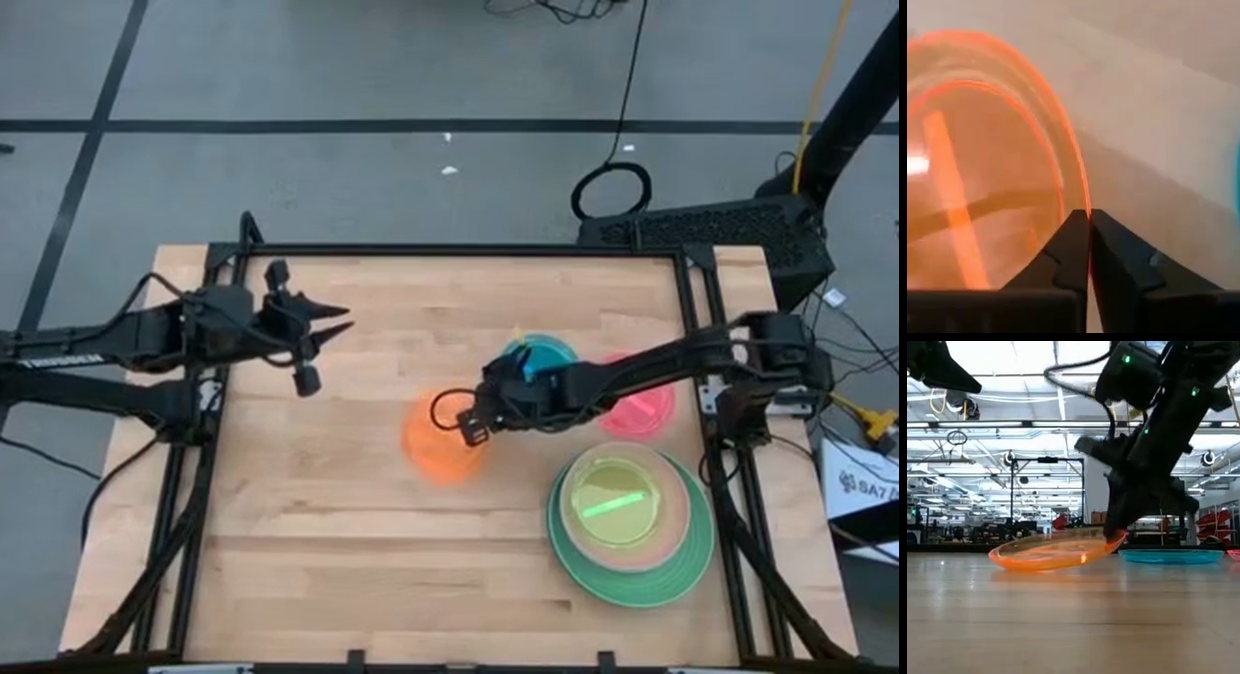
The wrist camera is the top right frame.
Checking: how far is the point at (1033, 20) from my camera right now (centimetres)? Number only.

16.3

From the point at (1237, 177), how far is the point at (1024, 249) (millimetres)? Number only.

93

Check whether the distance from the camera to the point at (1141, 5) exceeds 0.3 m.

No

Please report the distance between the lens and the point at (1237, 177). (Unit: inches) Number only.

5.2

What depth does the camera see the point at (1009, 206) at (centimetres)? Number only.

15.1

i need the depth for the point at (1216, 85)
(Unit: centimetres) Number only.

13.9

